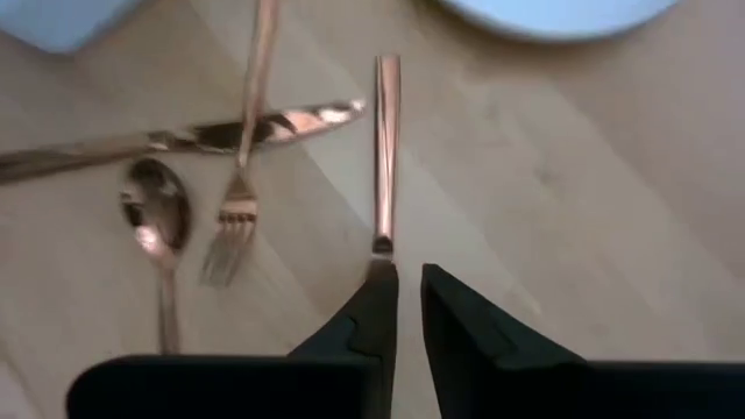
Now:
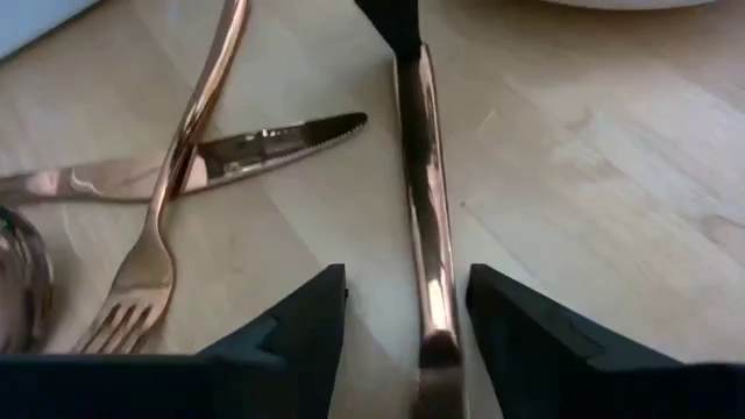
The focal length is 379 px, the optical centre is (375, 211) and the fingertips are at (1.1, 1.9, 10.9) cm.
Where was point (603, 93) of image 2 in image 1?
[509, 95]
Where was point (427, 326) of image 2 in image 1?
[379, 227]
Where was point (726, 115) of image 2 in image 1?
[576, 117]
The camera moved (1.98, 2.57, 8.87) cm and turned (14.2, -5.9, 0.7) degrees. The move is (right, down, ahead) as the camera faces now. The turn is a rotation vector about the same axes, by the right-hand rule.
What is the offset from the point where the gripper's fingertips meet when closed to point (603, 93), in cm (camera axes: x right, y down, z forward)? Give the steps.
Same point in image 1: (509, 95)
Lens distortion: small
With the camera's turn undone = (509, 95) rotated by (-14.2, 5.9, -0.7) degrees = (547, 188)
Shift in y = 188 - 93 = 95 px
Pixels from centre = 188 - 211 = -23 px
Depth = (focal length * move down - pixels from centre * move ahead) / shift = (379 * 2.57 - (-23) * 8.87) / 95 = (974.03 - (-204.01)) / 95 = 1178.04 / 95 = 12.4 cm
Right of the camera = (x - centre x) * depth / focal length = (603 - 375) * 12.4 / 379 = 7.5 cm
Down from the camera = (y - centre y) * depth / focal length = (93 - 211) * 12.4 / 379 = -3.9 cm
From the fingertips = (right, down, depth) - fingertips = (7.5, -3.9, 12.4) - (1.1, 1.9, 10.9) = (6.4, -5.8, 1.5) cm
Would closing now pinch that exact spot? no
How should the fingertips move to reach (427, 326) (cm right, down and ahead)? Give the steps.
Same point in image 1: (379, 227)
Lens distortion: too large to triangulate
Estimated depth ~ 10.4 cm
Right of the camera = (x - centre x) * depth / focal length = (427 - 375) * 10.4 / 379 = 1.4 cm
Down from the camera = (y - centre y) * depth / focal length = (326 - 211) * 10.4 / 379 = 3.2 cm
From the fingertips = (right, down, depth) - fingertips = (1.4, 3.2, 10.4) - (1.1, 1.9, 10.9) = (0.3, 1.3, -0.5) cm
Would closing now pinch that exact spot? maybe
